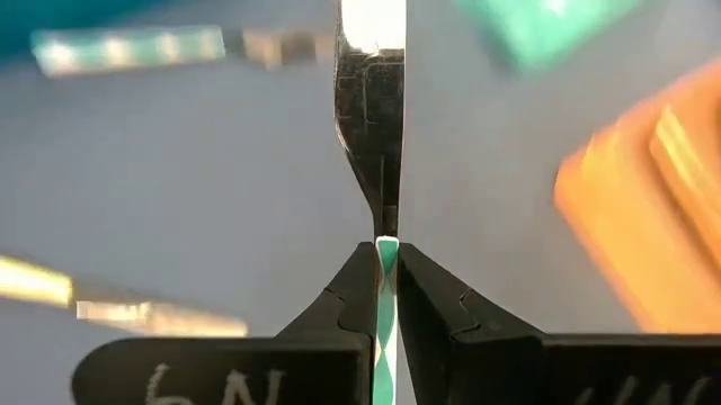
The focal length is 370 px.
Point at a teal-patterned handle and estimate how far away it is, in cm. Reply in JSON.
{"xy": [73, 52], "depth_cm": 24.4}
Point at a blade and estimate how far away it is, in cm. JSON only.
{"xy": [124, 309], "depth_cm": 21.1}
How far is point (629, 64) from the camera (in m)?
0.256
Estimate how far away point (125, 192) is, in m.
0.226
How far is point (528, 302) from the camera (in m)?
0.222
